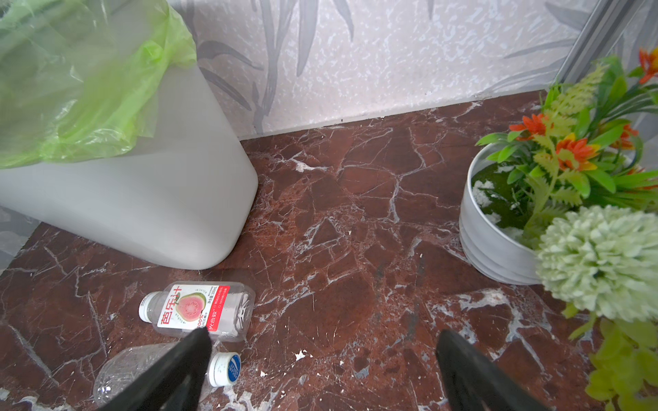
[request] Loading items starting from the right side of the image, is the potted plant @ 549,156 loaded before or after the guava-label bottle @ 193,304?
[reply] before
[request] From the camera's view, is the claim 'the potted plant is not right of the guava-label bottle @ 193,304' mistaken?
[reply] yes
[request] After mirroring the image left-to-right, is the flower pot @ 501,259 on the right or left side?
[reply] left
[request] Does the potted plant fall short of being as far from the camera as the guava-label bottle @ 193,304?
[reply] yes
